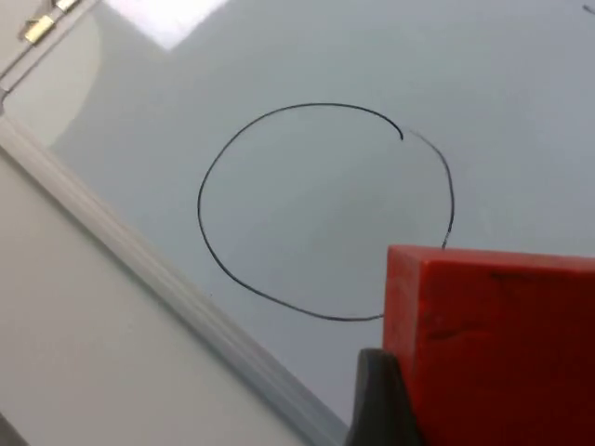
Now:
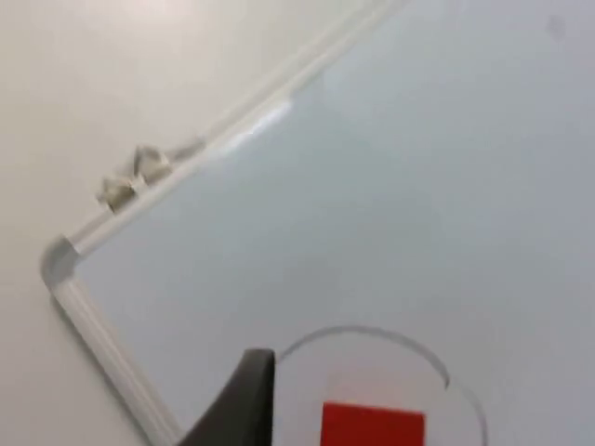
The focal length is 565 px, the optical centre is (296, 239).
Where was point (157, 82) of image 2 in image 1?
out of view
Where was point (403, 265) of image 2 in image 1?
[337, 62]
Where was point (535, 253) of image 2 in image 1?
[469, 22]
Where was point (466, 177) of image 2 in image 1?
out of view
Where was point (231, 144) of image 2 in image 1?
out of view
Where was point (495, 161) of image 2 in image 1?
out of view
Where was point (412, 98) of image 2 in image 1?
out of view
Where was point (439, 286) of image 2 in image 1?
[376, 76]
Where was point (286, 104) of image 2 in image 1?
out of view
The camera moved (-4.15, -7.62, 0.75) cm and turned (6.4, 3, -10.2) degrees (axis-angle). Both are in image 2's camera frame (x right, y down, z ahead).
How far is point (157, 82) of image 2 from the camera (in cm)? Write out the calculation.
Same point in image 1: out of view, so can't triangulate
Depth ≈ 36.7 cm
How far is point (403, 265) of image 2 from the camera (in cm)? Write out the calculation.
Same point in image 1: (337, 62)
Lens distortion: small
Without the rotation = (337, 62) rotated by (-6.4, -3, 10.2) degrees = (331, 136)
Disparity in y = 136 − 265 = -129 px
Pixels from centre = 136 − 239 = -103 px
Depth = (focal length × move down − pixels from centre × move ahead) / disparity = (565 × (-7.62) − (-103) × 0.75) / (-129) = (-4305.3 − (-77.25)) / (-129) = -4228.05 / (-129) = 32.8 cm
